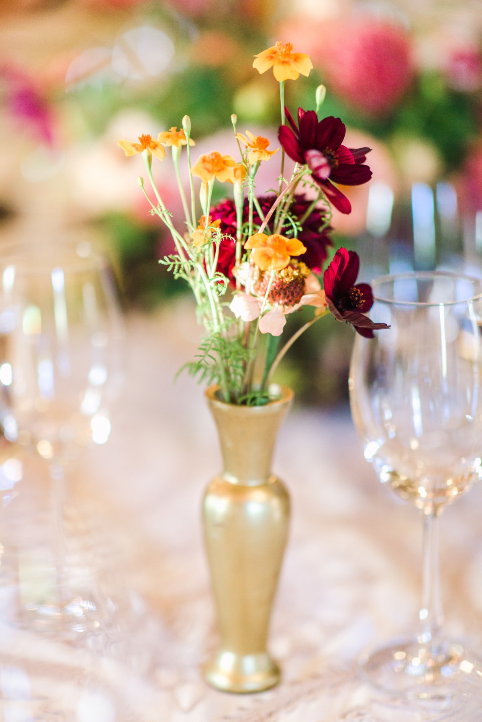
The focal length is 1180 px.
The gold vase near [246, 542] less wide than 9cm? yes
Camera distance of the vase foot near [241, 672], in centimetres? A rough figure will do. 65cm, roughly.
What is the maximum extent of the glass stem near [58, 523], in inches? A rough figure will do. I'd guess 3in.
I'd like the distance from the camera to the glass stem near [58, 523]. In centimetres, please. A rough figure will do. That's 72cm.
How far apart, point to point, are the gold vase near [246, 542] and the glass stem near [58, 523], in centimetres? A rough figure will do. They're about 14cm apart.
